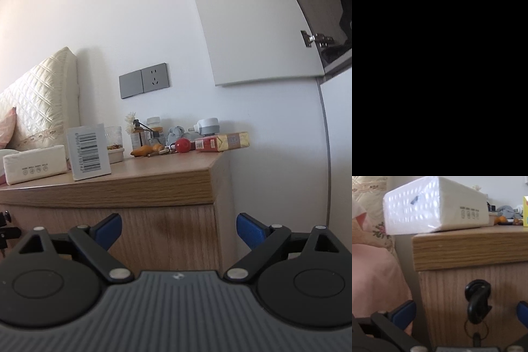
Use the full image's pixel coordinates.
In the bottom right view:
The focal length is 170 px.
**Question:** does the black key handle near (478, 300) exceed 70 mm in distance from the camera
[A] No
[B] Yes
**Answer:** B

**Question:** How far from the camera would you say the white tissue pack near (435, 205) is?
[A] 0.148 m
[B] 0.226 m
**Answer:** A

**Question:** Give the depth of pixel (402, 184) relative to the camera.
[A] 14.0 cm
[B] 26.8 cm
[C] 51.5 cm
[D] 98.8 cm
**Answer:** C

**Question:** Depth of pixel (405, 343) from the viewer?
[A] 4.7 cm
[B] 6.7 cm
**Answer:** B

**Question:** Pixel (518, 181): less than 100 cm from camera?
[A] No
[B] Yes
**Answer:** B

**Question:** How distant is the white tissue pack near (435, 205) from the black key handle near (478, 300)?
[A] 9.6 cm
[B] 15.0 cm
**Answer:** A

